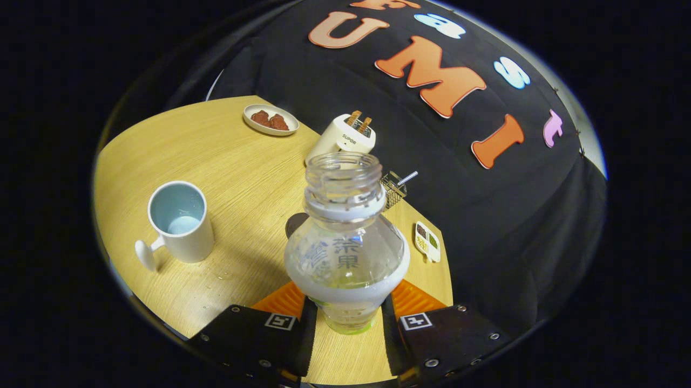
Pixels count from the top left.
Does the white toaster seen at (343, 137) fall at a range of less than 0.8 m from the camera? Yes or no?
yes

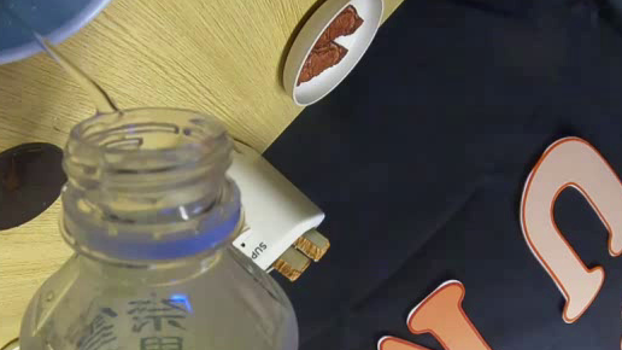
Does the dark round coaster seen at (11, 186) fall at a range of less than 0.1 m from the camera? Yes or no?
no

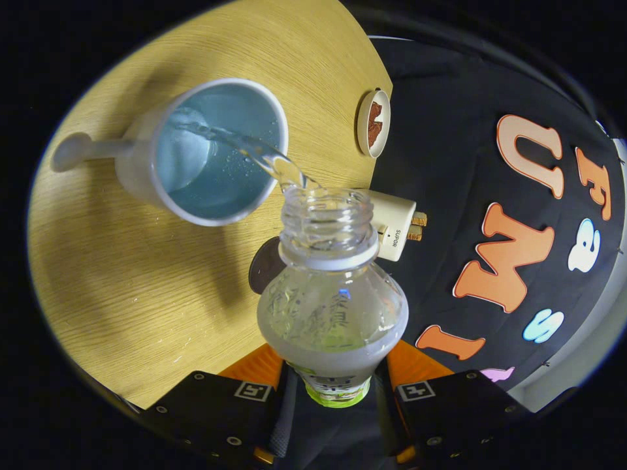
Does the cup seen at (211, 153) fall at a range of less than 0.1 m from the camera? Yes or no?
no

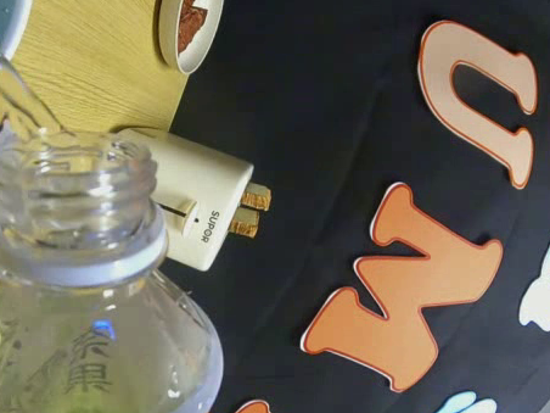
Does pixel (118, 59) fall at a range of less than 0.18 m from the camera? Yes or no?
no

